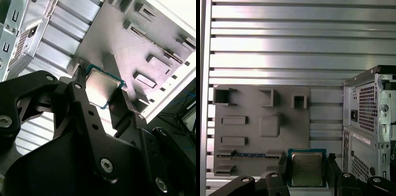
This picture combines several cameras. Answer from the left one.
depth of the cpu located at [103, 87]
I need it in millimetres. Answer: 158 mm
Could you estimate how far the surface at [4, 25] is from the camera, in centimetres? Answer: 17 cm
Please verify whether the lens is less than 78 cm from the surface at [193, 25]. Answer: yes
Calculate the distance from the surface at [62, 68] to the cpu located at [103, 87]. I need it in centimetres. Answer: 24 cm
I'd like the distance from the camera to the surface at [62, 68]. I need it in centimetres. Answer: 38 cm
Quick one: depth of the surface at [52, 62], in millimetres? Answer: 369 mm
